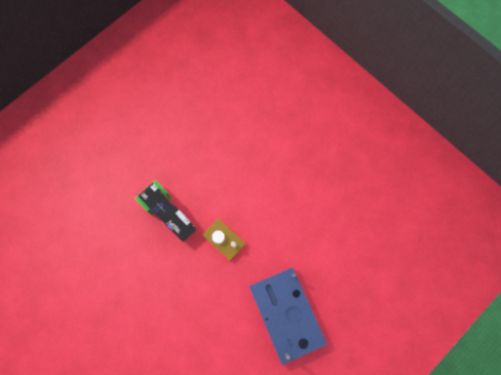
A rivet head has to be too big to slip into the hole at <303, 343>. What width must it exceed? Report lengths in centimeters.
2.3
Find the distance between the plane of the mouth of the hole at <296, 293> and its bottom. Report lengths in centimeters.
2.7
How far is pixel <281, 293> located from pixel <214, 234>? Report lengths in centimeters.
20.1
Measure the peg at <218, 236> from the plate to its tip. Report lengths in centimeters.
1.9
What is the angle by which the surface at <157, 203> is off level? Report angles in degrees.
27
